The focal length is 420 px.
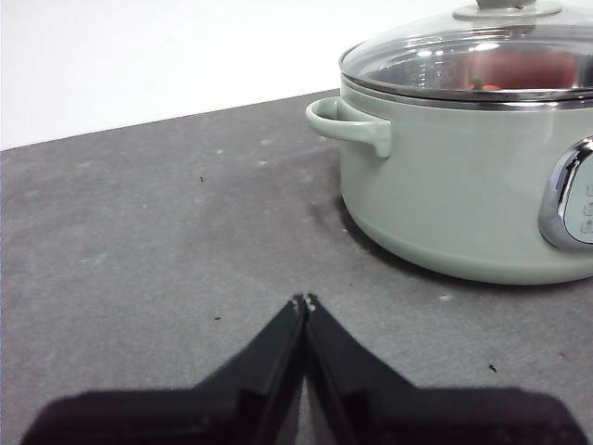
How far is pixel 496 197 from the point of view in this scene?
0.249 metres

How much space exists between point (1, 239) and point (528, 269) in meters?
0.492

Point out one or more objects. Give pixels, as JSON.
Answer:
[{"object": "pumpkin", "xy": [527, 69]}]

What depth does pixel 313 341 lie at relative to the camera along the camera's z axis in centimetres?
9.9

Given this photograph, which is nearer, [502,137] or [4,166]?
[502,137]

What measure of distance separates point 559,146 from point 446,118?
0.197 ft

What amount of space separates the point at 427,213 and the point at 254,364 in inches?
8.43

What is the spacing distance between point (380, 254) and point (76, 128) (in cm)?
61.0

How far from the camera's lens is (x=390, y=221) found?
305 millimetres

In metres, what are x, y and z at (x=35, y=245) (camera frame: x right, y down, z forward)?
(-0.269, 0.022, 0.426)

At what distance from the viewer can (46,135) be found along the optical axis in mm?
712

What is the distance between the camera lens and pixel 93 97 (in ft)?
2.319

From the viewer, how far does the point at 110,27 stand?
2.189 feet

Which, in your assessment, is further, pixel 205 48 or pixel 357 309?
pixel 205 48

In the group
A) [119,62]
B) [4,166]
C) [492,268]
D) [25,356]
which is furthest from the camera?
[119,62]

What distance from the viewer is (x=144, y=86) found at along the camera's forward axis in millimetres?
724

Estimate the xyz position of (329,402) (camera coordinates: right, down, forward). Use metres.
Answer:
(0.005, 0.036, 0.084)

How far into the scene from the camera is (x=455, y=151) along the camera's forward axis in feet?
0.809
